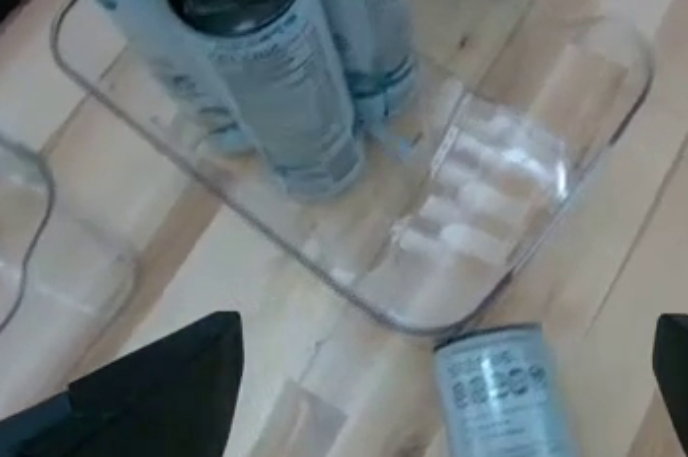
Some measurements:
Report the horizontal and vertical correction that brings the gripper in line with the fallen can. Right 0.044 m, down 0.129 m
Distance the end effector must still advance to come level with the fallen can? 0.137 m
